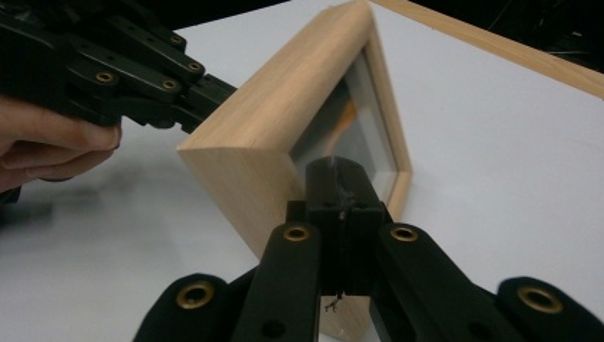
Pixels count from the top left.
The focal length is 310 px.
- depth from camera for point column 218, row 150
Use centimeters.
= 8.1
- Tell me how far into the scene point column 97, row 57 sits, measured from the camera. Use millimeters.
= 119
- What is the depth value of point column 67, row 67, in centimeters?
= 11.0
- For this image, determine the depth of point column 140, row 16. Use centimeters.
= 15.4
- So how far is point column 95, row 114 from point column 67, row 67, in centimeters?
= 1.9
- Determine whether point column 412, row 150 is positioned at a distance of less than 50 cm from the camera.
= yes
